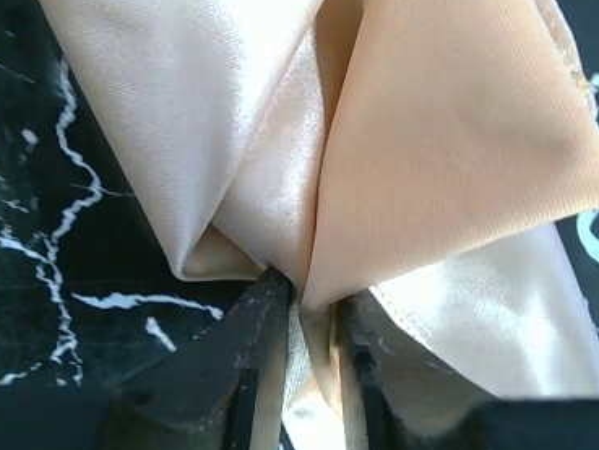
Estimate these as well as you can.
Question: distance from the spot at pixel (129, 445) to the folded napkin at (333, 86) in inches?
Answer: Roughly 4.0 inches

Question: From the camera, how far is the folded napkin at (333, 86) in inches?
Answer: Roughly 5.1 inches

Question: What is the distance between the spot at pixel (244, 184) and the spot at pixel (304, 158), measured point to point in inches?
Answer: Roughly 0.6 inches

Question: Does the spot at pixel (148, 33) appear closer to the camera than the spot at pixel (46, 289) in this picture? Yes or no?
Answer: Yes

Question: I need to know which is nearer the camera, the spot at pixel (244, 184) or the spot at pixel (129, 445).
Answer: The spot at pixel (129, 445)

